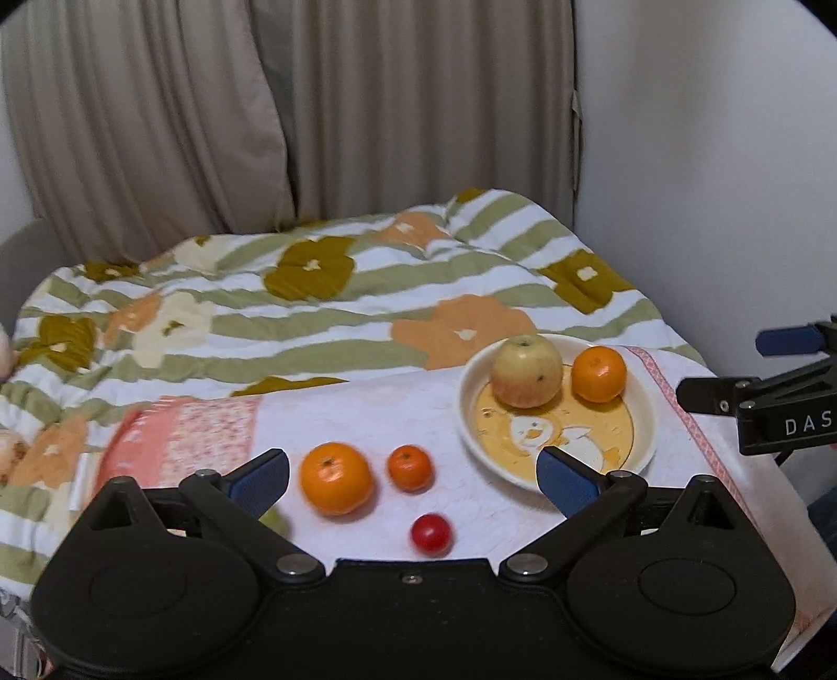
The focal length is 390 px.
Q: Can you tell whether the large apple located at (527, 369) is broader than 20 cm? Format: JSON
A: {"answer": false}
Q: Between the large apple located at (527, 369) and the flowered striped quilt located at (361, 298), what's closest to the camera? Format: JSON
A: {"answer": "large apple"}
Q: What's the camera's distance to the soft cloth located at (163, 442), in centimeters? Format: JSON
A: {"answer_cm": 36.7}
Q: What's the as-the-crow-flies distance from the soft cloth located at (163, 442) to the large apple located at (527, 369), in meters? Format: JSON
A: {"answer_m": 0.391}
